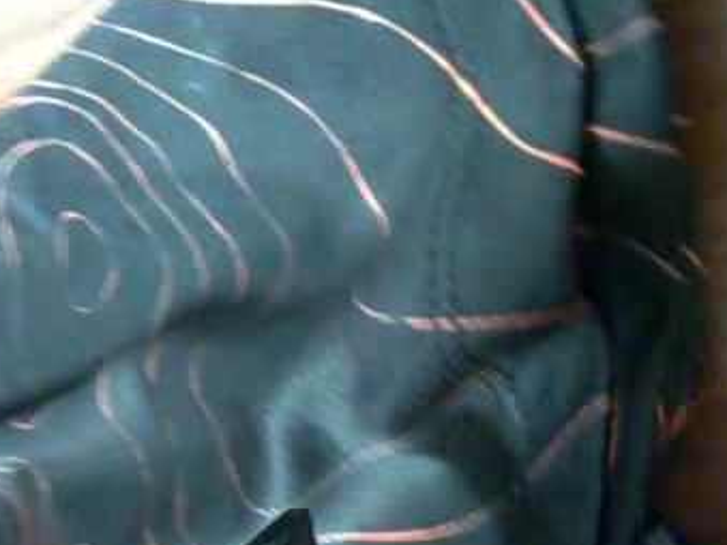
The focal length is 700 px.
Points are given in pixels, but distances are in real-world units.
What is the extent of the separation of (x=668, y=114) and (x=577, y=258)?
22 millimetres

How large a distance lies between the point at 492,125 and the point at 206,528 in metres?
0.106

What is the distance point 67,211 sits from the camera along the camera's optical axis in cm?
18.0

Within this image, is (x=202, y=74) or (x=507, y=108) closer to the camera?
(x=507, y=108)

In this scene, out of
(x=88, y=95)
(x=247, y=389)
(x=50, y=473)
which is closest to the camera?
(x=247, y=389)

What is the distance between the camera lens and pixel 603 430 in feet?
0.291

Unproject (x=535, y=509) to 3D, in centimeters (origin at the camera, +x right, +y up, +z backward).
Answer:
(2.5, -3.4, -9.6)

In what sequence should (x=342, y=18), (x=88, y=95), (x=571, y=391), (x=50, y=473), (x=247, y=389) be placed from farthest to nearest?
(x=50, y=473) > (x=88, y=95) > (x=247, y=389) > (x=342, y=18) > (x=571, y=391)

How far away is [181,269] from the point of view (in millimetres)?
151

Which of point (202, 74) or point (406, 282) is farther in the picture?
point (202, 74)

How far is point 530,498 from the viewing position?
0.097m

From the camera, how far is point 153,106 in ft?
0.506

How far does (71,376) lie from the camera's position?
0.186 meters

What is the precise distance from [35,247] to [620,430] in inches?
6.22

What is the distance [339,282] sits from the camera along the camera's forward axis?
12.2 centimetres

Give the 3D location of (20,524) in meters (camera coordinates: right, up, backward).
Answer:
(-0.092, -0.069, -0.202)

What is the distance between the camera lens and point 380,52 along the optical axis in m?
0.112

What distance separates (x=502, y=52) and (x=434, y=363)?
0.047m

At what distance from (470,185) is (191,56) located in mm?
71

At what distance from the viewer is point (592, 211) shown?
0.090 meters

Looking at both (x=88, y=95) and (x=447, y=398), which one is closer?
(x=447, y=398)

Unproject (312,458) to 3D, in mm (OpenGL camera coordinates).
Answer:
(-9, -34, -128)
